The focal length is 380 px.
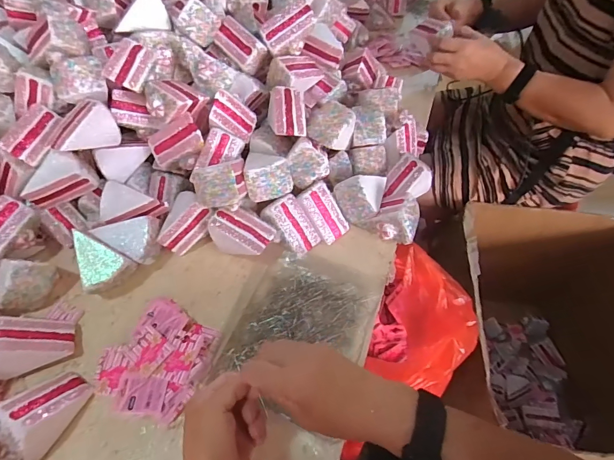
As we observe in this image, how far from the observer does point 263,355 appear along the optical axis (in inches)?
12.80

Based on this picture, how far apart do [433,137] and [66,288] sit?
3.385ft

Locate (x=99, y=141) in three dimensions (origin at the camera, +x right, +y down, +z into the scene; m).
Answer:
(-0.304, -0.129, 0.542)

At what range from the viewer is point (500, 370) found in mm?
1384

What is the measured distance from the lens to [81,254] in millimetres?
501

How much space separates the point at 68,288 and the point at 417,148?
0.639 m

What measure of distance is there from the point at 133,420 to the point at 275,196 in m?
0.341

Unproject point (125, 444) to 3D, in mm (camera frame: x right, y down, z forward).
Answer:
(-207, 245, 424)

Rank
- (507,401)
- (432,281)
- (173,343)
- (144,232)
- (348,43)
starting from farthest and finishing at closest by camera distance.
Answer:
1. (507,401)
2. (348,43)
3. (432,281)
4. (144,232)
5. (173,343)

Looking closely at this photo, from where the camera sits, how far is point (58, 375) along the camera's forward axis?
18.13 inches

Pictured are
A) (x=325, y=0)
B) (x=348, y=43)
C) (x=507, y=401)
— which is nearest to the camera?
(x=325, y=0)

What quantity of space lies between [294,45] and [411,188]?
32.2 centimetres

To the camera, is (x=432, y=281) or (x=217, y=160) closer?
(x=217, y=160)

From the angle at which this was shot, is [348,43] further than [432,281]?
Yes

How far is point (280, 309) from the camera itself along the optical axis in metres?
0.525

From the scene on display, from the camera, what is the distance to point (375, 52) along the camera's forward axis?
0.991 meters

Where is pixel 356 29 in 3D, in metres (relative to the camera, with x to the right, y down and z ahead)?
(0.127, -0.519, 0.983)

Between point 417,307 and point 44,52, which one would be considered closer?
point 44,52

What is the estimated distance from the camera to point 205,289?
0.557m

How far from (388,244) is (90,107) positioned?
0.498m

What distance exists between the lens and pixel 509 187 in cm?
107.4

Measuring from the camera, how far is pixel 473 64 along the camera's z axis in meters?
0.811

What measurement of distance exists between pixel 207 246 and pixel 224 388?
29.7cm
